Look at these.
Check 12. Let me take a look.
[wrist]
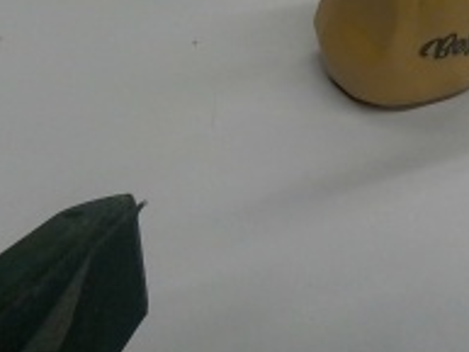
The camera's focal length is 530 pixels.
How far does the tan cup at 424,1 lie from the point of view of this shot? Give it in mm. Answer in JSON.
{"result_mm": 185}

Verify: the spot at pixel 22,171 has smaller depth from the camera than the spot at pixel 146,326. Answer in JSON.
{"result": false}

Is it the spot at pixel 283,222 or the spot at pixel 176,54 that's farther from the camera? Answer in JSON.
{"result": "spot at pixel 176,54"}

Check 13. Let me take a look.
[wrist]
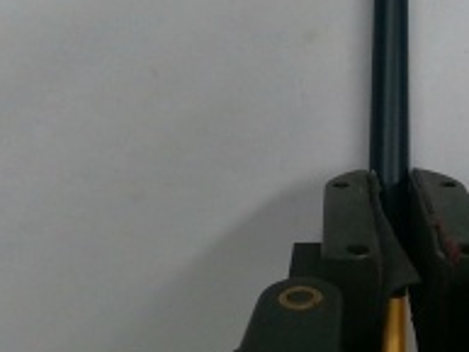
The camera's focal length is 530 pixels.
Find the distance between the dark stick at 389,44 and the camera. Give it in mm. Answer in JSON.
{"result_mm": 104}

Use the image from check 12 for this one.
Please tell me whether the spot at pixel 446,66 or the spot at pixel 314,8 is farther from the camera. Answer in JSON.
{"result": "spot at pixel 314,8"}

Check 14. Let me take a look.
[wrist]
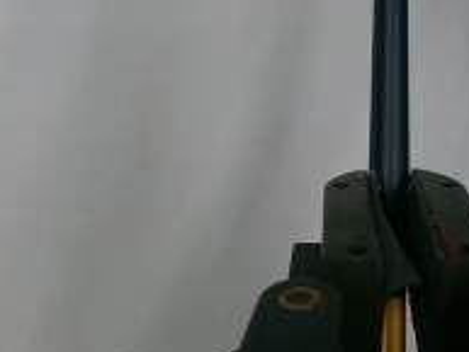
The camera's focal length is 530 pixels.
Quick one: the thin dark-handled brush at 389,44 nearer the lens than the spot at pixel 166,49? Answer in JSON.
{"result": true}

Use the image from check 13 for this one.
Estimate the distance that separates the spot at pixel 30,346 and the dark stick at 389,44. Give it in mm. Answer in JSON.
{"result_mm": 95}

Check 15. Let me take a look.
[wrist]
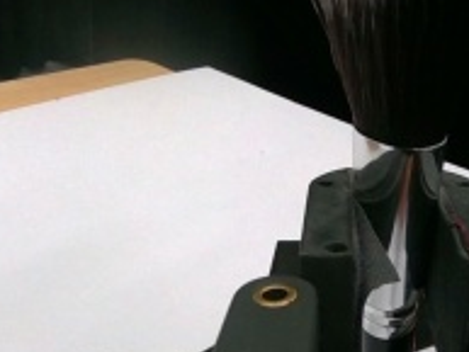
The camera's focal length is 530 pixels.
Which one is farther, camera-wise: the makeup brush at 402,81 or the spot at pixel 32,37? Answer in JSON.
{"result": "spot at pixel 32,37"}

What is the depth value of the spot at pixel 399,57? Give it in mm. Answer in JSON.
{"result_mm": 74}

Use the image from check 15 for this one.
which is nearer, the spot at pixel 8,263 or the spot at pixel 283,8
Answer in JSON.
{"result": "spot at pixel 8,263"}

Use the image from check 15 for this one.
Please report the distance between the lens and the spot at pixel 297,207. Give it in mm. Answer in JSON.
{"result_mm": 385}

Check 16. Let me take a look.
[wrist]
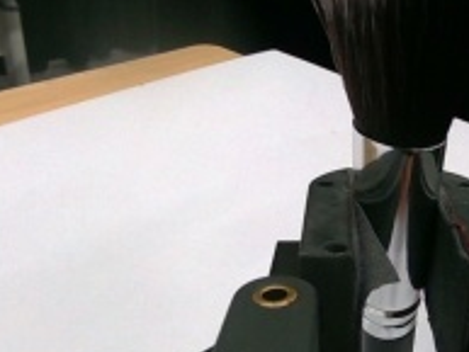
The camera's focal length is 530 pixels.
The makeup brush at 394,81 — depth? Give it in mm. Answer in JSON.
{"result_mm": 78}

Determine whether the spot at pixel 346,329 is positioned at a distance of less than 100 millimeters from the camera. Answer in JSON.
{"result": true}

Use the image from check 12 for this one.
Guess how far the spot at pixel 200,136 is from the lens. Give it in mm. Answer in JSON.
{"result_mm": 220}

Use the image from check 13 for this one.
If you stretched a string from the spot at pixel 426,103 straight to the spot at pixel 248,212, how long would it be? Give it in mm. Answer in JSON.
{"result_mm": 43}

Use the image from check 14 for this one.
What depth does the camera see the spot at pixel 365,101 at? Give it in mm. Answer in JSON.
{"result_mm": 167}

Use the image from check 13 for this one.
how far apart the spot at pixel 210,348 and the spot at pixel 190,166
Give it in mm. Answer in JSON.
{"result_mm": 37}

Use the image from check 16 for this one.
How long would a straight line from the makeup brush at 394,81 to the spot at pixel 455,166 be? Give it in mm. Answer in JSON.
{"result_mm": 379}

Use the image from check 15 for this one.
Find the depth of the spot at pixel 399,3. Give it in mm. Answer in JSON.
{"result_mm": 71}

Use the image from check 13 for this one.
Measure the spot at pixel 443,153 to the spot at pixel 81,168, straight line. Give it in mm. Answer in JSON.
{"result_mm": 74}

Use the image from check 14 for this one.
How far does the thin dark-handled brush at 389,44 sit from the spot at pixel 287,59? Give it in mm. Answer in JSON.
{"result_mm": 78}

